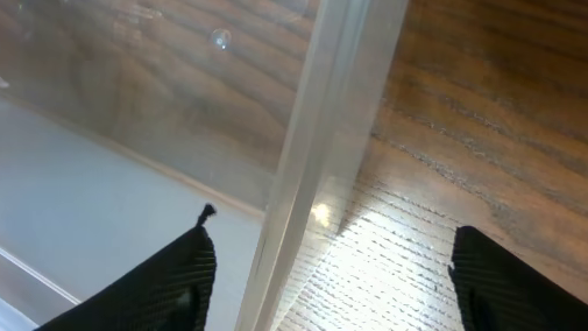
vertical offset, wrist-cam image, gripper line to the container located at (179,35) -> up 0.028 meters
Quick one: lateral offset from the jaws to the container located at (179,35)? -> left 0.082 meters
How far does the arm still need to advance before the fingertips are even with the container located at (179,35)? -> 0.131 meters
